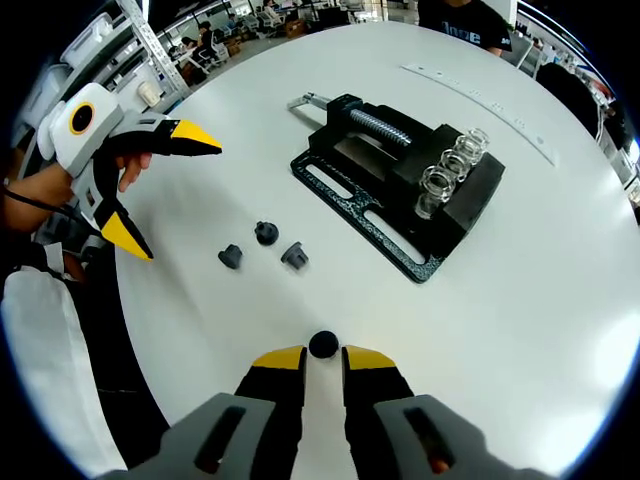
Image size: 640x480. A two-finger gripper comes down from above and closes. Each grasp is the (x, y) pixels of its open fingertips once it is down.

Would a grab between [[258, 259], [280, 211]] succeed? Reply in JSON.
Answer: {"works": true}

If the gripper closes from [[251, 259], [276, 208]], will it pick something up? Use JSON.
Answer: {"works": true}

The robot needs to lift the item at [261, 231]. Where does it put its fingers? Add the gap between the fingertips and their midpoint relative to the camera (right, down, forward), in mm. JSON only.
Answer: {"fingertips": [[264, 217], [271, 253]], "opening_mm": 34, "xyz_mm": [-44, -11, 166]}

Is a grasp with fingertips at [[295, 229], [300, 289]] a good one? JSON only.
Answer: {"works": true}

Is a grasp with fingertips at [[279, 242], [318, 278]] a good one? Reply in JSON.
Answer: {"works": true}

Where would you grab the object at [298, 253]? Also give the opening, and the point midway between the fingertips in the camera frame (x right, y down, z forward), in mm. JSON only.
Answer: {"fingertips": [[284, 243], [313, 278]], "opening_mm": 36, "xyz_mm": [-18, 8, 153]}

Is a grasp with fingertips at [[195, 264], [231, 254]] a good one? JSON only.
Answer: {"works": false, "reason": "finger_hits_object"}

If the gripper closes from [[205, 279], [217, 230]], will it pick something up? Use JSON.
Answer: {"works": false, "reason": "misses"}

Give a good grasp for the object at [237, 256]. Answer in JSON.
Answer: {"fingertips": [[221, 277], [243, 235]]}

